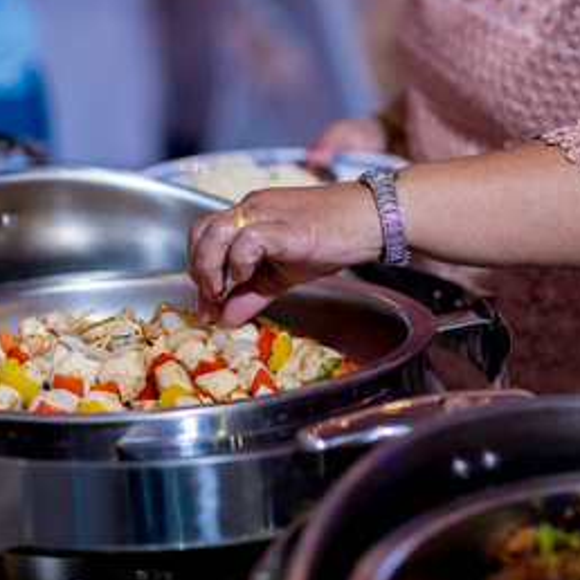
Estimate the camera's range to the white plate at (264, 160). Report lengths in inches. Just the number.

57

